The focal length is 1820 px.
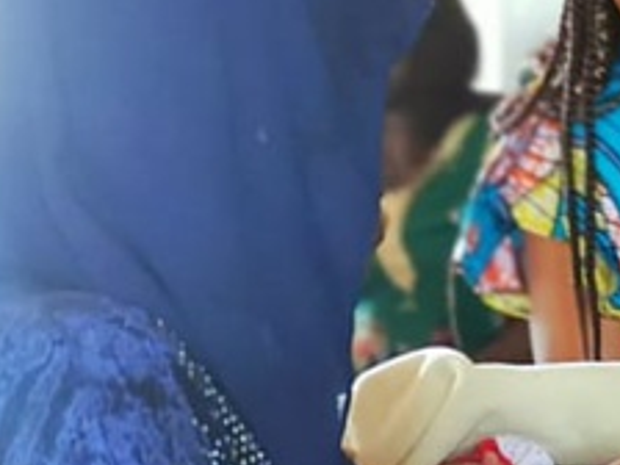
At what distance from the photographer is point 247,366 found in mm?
1005

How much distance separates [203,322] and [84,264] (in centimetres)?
7

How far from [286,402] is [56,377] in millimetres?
159

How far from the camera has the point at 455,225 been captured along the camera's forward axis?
2650mm

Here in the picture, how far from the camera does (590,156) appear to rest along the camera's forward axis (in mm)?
1665

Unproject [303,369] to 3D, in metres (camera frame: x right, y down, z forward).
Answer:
(0.00, 0.08, 1.04)

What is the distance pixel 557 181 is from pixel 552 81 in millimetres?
119

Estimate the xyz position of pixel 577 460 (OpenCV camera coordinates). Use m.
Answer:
(0.21, 0.18, 1.39)

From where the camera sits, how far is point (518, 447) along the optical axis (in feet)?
4.55

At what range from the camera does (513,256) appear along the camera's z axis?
5.81 feet

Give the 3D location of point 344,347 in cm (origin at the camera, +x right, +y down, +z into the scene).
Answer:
(2, 7, 109)

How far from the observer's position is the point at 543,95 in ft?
5.75

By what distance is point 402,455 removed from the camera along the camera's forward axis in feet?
4.69

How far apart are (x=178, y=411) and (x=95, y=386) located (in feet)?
0.15

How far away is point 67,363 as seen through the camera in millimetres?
914

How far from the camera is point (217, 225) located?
39.3 inches
